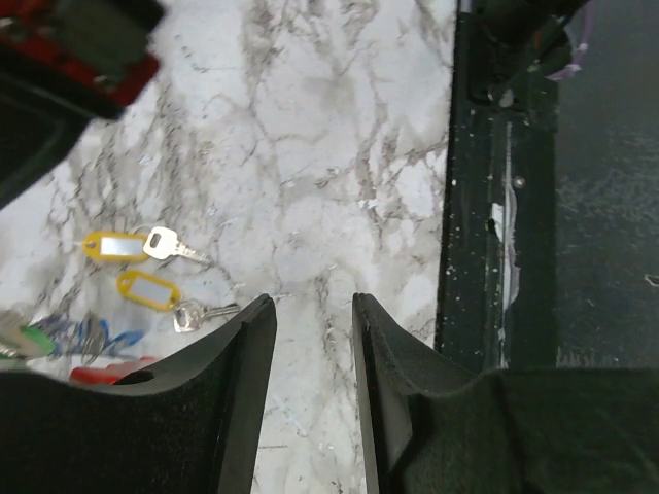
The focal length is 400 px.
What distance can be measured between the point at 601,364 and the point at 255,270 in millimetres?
361

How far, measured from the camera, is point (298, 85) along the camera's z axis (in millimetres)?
383

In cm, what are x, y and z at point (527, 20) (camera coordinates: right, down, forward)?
(19.8, -23.6, 40.6)

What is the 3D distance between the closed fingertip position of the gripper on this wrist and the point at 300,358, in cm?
20.2

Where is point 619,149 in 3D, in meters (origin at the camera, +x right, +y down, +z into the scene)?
(0.336, -0.121, 0.468)

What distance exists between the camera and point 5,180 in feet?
0.192

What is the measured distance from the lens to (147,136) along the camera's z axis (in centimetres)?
33.9

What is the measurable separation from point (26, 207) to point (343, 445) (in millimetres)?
314

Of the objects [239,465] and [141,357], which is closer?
[239,465]

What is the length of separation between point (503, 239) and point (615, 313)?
15.0 centimetres

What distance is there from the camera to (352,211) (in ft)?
1.226

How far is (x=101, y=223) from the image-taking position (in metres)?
0.318

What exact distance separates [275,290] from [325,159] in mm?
131

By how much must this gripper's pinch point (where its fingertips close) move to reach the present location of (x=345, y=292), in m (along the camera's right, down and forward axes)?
(0.018, 0.017, 0.209)

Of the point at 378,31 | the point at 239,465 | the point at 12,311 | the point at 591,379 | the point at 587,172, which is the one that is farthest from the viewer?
the point at 587,172

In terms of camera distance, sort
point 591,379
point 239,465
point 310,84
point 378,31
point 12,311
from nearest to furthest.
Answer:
1. point 591,379
2. point 239,465
3. point 12,311
4. point 310,84
5. point 378,31

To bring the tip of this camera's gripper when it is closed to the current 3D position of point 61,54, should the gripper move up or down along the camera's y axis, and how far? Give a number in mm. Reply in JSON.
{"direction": "up", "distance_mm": 39}

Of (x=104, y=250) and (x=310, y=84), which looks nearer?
(x=104, y=250)

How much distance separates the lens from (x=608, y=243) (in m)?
0.439

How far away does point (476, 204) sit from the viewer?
0.409 meters

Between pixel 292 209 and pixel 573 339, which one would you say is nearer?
pixel 292 209

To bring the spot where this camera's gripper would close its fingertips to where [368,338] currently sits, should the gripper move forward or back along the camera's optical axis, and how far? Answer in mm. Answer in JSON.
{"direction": "back", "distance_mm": 47}

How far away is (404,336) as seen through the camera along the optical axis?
0.101 meters

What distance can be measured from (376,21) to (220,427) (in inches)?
17.53

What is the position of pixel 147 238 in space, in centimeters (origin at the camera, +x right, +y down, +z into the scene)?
(-14.9, -1.1, 32.3)

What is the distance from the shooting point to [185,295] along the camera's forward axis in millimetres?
324

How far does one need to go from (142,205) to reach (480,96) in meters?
0.352
